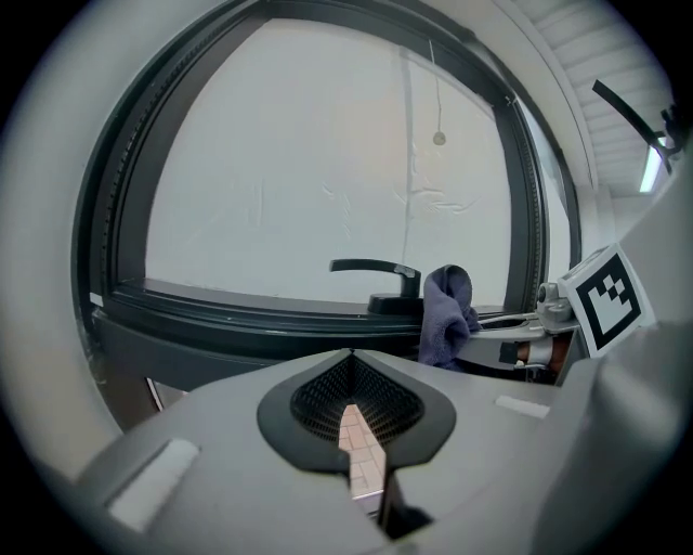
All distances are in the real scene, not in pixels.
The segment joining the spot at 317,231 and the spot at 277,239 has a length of 5.5 cm.
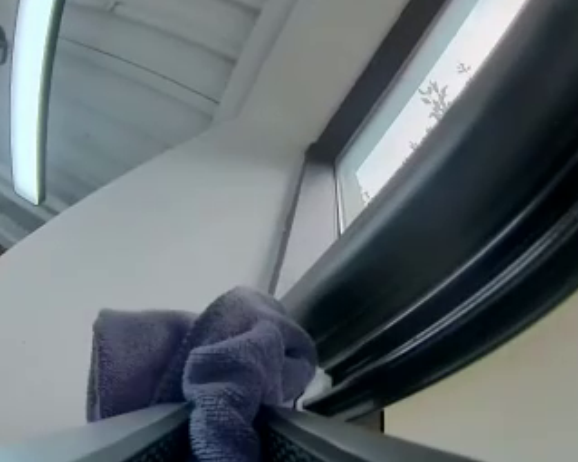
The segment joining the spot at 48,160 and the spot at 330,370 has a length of 209.2 cm.
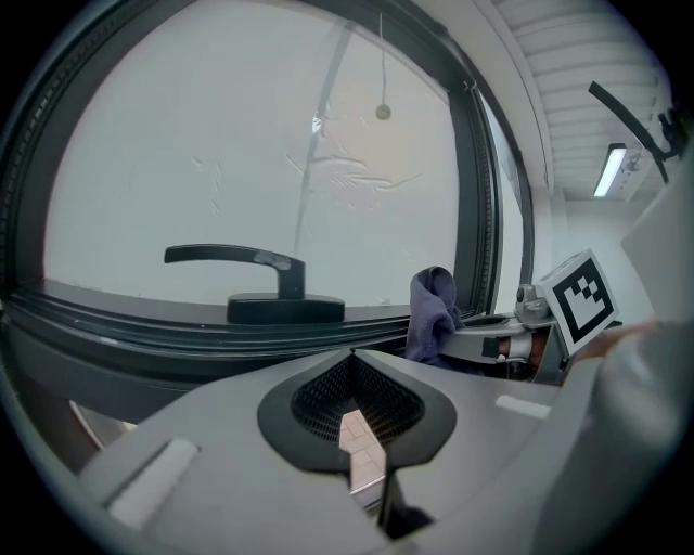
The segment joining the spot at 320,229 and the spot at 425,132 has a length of 36.0 cm.
